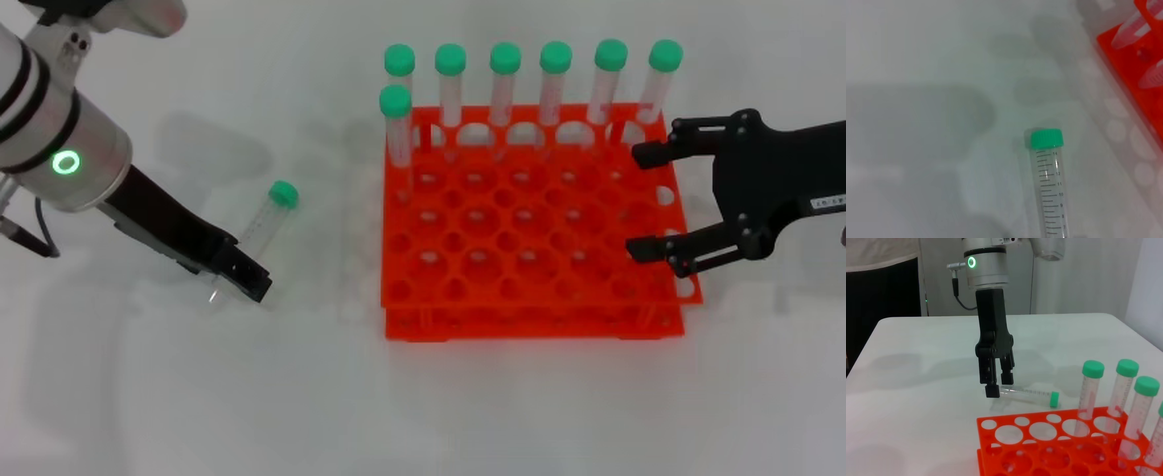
> Of the tube at pixel (1050, 188) and point (1117, 98), is the latter farther from the camera?
yes
> Tell me how far into the scene point (1043, 87) sits, measured from the camera.
0.216 m
> How much distance separates the camera from point (887, 47)?
0.196 m
> Distance to point (1098, 28) exceeds distance to point (902, 34) by how much?
0.039 m
